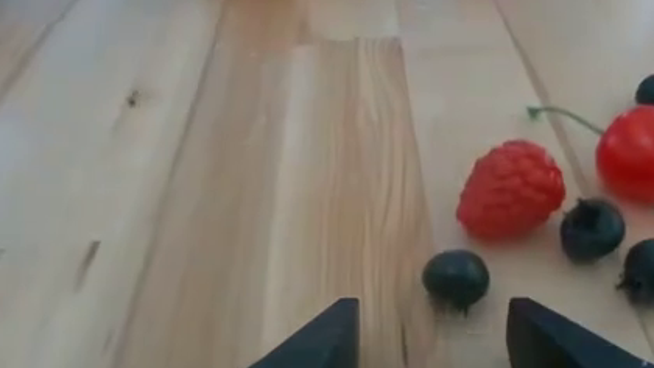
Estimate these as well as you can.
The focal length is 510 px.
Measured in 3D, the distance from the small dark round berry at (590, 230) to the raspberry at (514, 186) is 0.02m.
